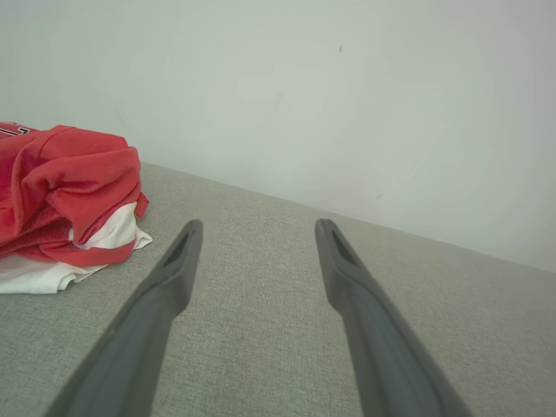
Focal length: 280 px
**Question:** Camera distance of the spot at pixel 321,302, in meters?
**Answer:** 0.274 m

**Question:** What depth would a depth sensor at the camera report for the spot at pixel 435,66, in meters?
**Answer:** 0.527 m

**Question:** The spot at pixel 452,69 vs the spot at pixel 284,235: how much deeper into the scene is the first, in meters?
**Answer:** 0.166 m

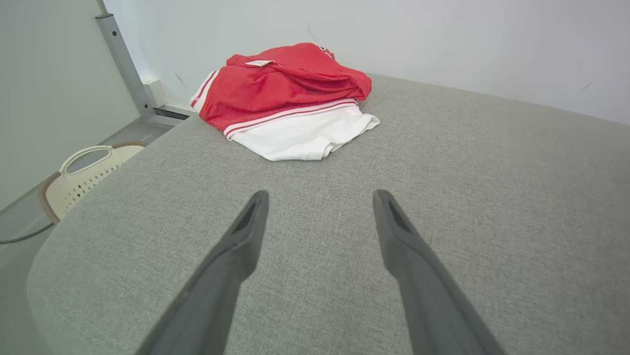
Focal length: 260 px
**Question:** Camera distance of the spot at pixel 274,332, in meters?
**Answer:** 0.161 m

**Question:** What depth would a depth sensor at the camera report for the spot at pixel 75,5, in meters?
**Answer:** 0.636 m

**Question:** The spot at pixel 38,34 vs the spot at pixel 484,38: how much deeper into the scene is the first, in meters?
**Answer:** 0.082 m

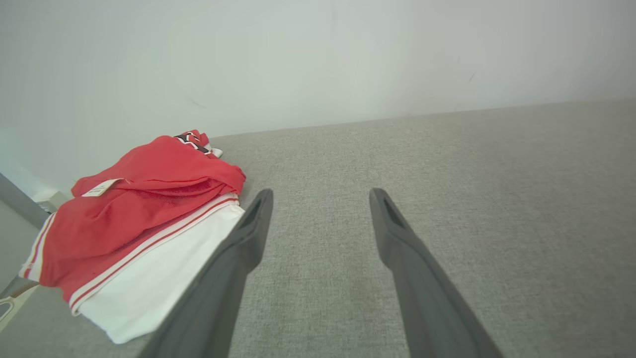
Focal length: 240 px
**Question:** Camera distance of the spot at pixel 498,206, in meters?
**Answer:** 0.202 m

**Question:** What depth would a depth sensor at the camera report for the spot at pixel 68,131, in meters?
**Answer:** 0.567 m

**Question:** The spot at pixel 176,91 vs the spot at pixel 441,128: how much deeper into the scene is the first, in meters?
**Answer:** 0.183 m

